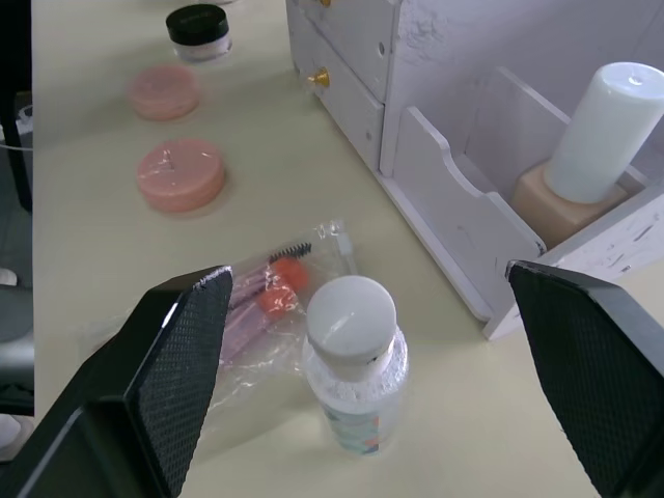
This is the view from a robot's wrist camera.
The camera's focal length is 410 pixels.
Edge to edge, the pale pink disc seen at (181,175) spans 5.4 centimetres.
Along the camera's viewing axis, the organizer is 24.0 centimetres out.
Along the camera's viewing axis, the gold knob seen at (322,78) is 27.4 centimetres out.
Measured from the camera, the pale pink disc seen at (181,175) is 25.9 centimetres away.
